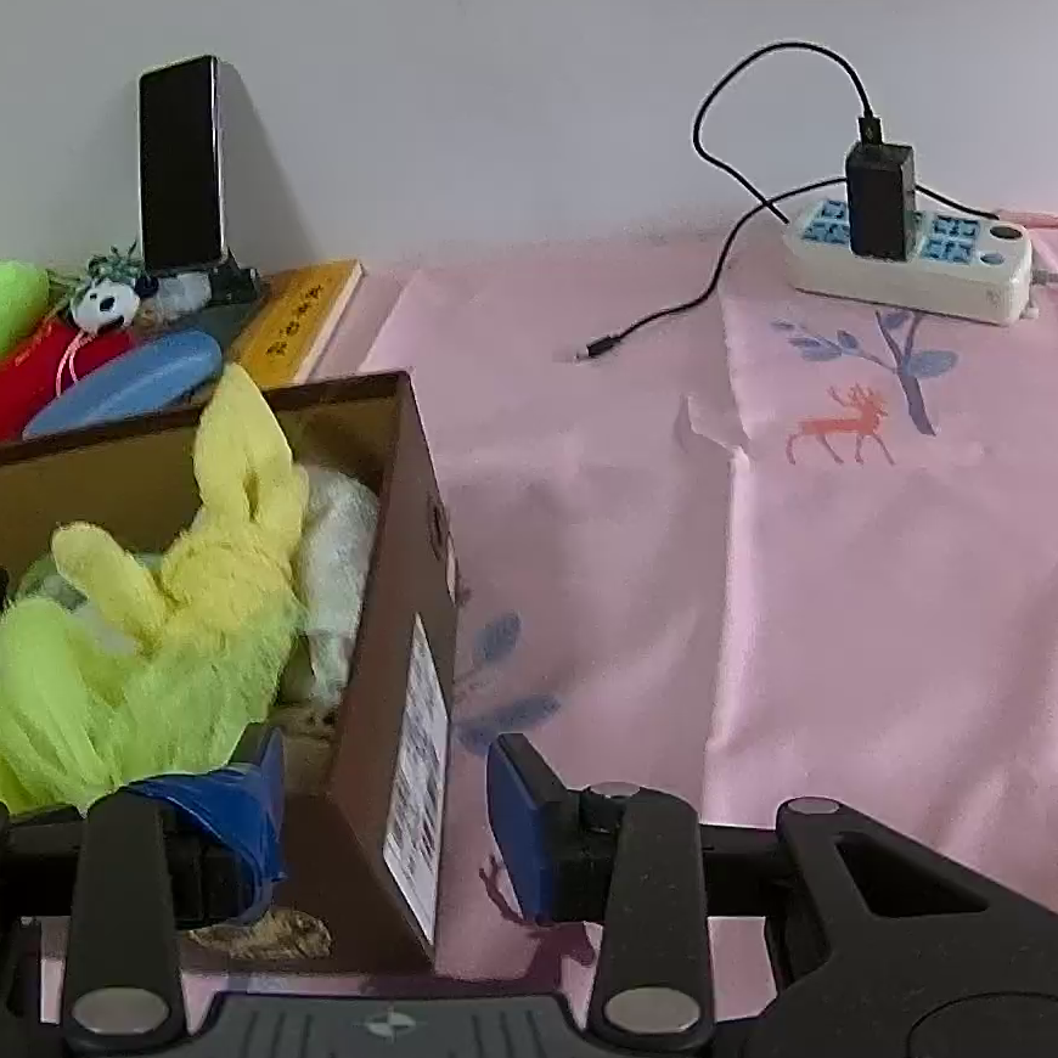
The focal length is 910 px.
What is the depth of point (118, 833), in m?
0.082
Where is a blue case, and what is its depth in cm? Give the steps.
Location: (129, 383)
Opposite edges: (25, 428), (221, 350)
Apparent size = sqrt((221 - 25)**2 + (428 - 350)**2) = 211 px
True size ~ 14.6 cm
Depth = focal length * true size / apparent size = 910 * 14.6 / 211 = 63.0 cm
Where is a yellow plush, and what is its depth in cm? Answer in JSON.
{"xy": [225, 525], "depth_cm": 29.2}
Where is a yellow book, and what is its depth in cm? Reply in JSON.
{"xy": [300, 318], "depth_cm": 66.3}
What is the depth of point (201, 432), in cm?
32.3
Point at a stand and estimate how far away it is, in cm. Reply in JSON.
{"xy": [237, 281], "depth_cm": 70.9}
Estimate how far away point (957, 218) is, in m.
0.505
